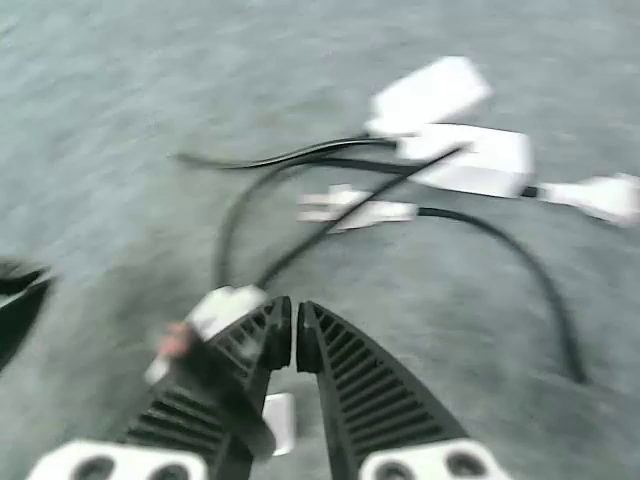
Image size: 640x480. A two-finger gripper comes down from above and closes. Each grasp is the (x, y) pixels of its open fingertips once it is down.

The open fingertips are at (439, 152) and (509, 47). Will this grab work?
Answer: No

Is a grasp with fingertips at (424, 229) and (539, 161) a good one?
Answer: No

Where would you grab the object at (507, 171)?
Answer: [[390, 177], [503, 117]]

